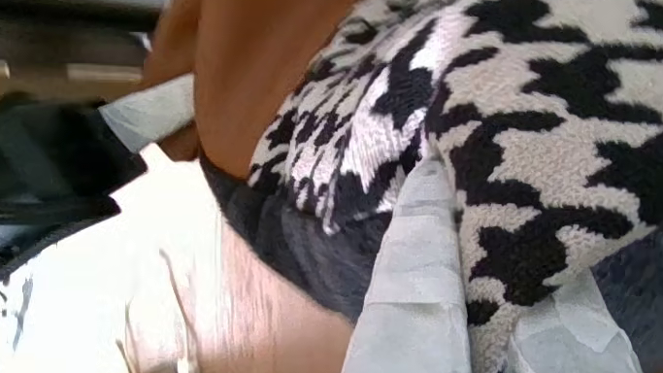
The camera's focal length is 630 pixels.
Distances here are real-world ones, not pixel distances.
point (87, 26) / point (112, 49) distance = 2.8 centimetres
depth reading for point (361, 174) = 15.9 centimetres
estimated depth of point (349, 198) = 16.5 centimetres
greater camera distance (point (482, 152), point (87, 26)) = Point (87, 26)
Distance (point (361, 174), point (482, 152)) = 4.8 centimetres
